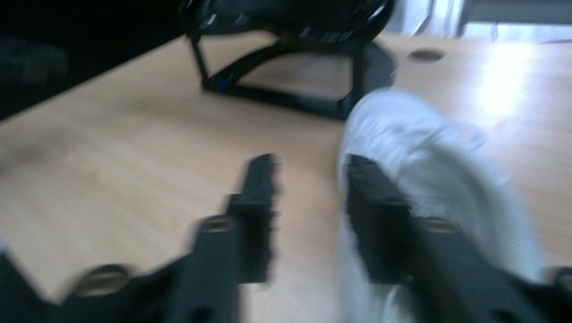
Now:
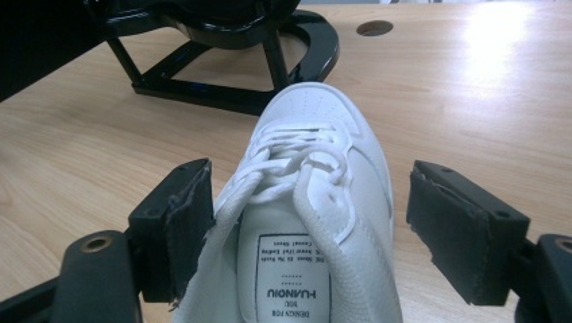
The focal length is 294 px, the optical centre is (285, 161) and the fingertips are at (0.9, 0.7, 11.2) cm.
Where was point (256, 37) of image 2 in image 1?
[347, 47]
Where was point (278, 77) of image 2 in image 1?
[358, 84]
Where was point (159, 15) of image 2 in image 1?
[256, 19]
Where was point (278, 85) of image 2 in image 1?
[356, 91]
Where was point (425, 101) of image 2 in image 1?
[484, 119]
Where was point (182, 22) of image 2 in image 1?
[281, 26]
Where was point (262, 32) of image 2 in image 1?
[351, 44]
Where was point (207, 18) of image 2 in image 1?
[305, 25]
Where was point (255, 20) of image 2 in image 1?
[350, 32]
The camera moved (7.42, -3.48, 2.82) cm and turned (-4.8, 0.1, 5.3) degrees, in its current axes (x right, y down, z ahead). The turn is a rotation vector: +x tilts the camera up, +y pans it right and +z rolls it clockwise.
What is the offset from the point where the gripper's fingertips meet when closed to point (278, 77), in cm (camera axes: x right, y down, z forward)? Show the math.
Same point in image 1: (358, 84)
Lens distortion: small
Corrected for the turn = (358, 84) rotated by (4.8, -0.1, -5.3) degrees = (351, 50)
Disparity in x = 351 − 278 = 73 px
Pixels from centre = 351 − 285 = 66 px
Depth = (focal length × move right − pixels from centre × move ahead) / disparity = (294 × 7.42 − 66 × 2.82) / 73 = (2181.48 − 186.12) / 73 = 1995.36 / 73 = 27.3 cm
Right of the camera = (x − centre x) × depth / focal length = (278 − 285) × 27.3 / 294 = -0.7 cm
Down from the camera = (y − centre y) × depth / focal length = (77 − 161) × 27.3 / 294 = -7.8 cm
From the fingertips = (right, down, depth) − fingertips = (-0.7, -7.8, 27.3) − (0.9, 0.7, 11.2) = (-1.6, -8.5, 16.1) cm
Would the fingertips close on that exact spot? no
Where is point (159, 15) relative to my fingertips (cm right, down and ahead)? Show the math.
Same point in image 1: (256, 19)
Lens distortion: small
Corrected for the turn = (256, 19) rotated by (4.8, -0.1, -5.3) degrees = (239, -9)
Disparity in x = 239 − 159 = 80 px
Pixels from centre = 239 − 285 = -46 px
Depth = (focal length × move right − pixels from centre × move ahead) / disparity = (294 × 7.42 − (-46) × 2.82) / 80 = (2181.48 − (-129.72)) / 80 = 2311.2 / 80 = 28.9 cm
Right of the camera ≈ -12.5 cm
Down from the camera ≈ -14.5 cm
From the fingertips = (right, down, depth) − fingertips = (-12.5, -14.5, 28.9) − (0.9, 0.7, 11.2) = (-13.4, -15.2, 17.7) cm
Would the fingertips close on that exact spot? no
